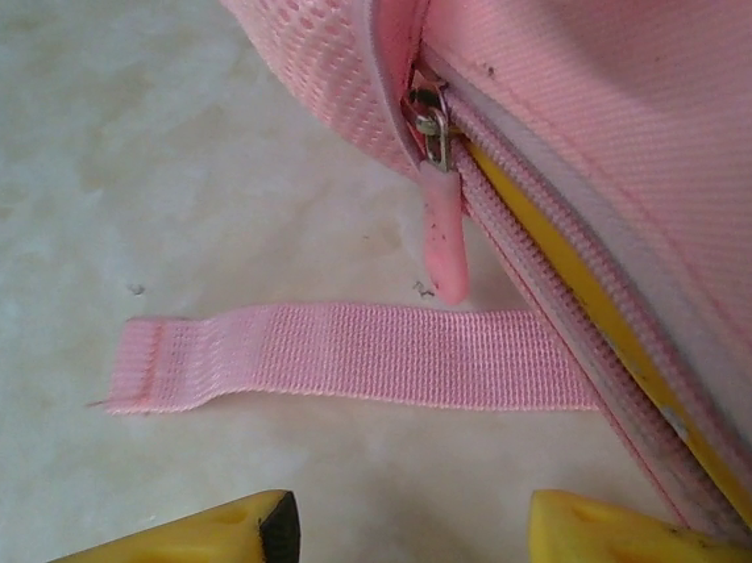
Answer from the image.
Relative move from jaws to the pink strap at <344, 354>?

left: 0.017 meters, then up: 0.009 meters, then forward: 0.044 meters

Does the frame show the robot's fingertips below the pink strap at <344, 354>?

yes

